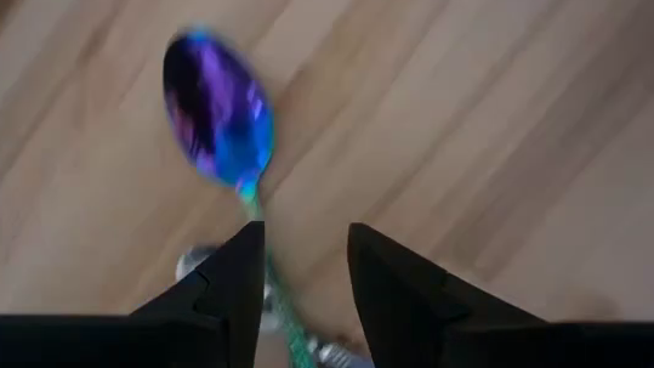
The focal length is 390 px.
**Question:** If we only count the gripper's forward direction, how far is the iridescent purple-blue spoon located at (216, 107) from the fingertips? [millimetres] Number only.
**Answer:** 48

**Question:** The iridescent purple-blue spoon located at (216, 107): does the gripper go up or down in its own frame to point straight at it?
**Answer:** up

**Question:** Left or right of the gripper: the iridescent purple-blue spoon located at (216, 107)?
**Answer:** left

